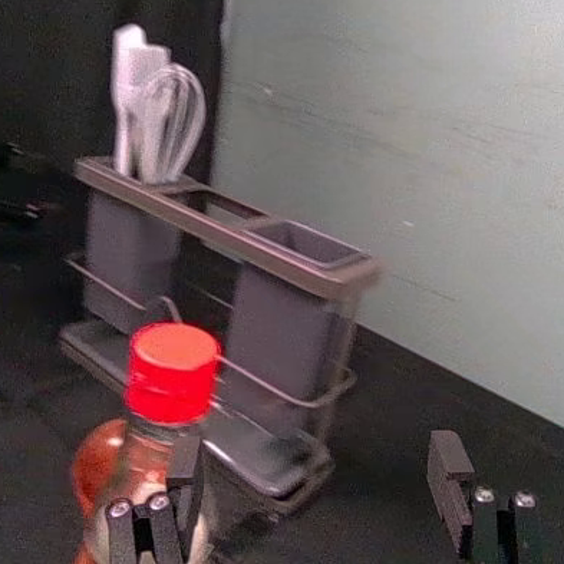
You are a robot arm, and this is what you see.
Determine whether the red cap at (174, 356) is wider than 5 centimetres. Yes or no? No
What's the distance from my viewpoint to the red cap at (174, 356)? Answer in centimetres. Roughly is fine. 18 centimetres
